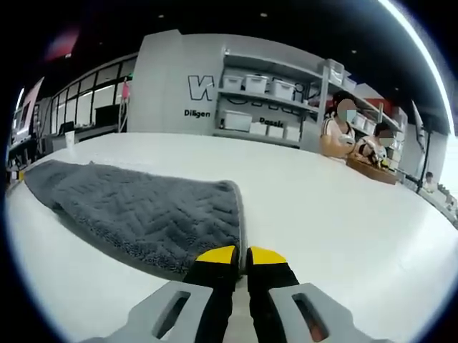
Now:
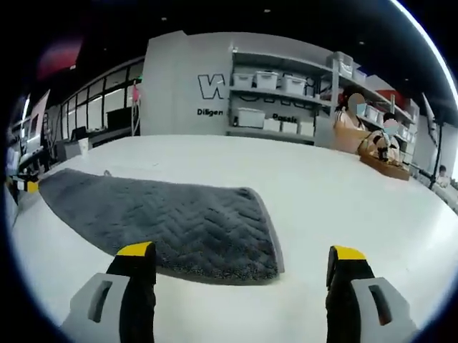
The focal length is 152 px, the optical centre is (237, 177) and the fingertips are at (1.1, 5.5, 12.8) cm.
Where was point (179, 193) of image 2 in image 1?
[157, 183]
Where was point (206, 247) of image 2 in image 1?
[169, 238]
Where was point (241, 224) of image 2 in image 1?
[212, 218]
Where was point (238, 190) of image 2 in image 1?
[217, 183]
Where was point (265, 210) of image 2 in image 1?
[240, 201]
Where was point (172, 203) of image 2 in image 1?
[147, 192]
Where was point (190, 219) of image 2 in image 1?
[160, 208]
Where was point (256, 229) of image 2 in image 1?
[227, 223]
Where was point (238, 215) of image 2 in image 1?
[211, 209]
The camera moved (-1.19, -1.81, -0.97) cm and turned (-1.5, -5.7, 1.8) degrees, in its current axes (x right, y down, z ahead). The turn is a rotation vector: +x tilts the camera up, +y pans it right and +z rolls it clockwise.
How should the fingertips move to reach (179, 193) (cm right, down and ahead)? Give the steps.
Same point in image 1: (157, 183)
Lens distortion: small
With the camera's turn undone = (157, 183) rotated by (1.5, 5.7, -1.8) degrees = (176, 181)
Shift in y = 181 − 193 = -12 px
Pixels from centre = 181 − 177 = 4 px
Depth = (focal length × move down − pixels from centre × move ahead) / shift = (152 × (-1.81) − 4 × (-0.97)) / (-12) = (-275.12 − (-3.88)) / (-12) = -271.24 / (-12) = 22.6 cm
Right of the camera ≈ -9.1 cm
Down from the camera ≈ 2.4 cm
Offset = (right, down, depth) − fingertips = (-9.1, 2.4, 22.6) − (1.1, 5.5, 12.8) = (-10.2, -3.1, 9.8) cm
Is that point where the fingertips would close? no
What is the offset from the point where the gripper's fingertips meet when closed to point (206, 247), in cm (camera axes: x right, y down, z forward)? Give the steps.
Same point in image 1: (169, 238)
Lens distortion: large, but it mostly cancels out here
With the camera's turn undone = (169, 238) rotated by (1.5, 5.7, -1.8) degrees = (189, 233)
Shift in x = 189 − 206 = -17 px
Pixels from centre = 189 − 237 = -48 px
Depth = (focal length × move right − pixels from centre × move ahead) / shift = (152 × (-1.19) − (-48) × (-0.97)) / (-17) = (-180.88 − 46.56) / (-17) = -227.44 / (-17) = 13.4 cm
Right of the camera ≈ -3.0 cm
Down from the camera ≈ 6.8 cm
Offset = (right, down, depth) − fingertips = (-3.0, 6.8, 13.4) − (1.1, 5.5, 12.8) = (-4.1, 1.3, 0.6) cm
Is that point where the fingertips would close? maybe
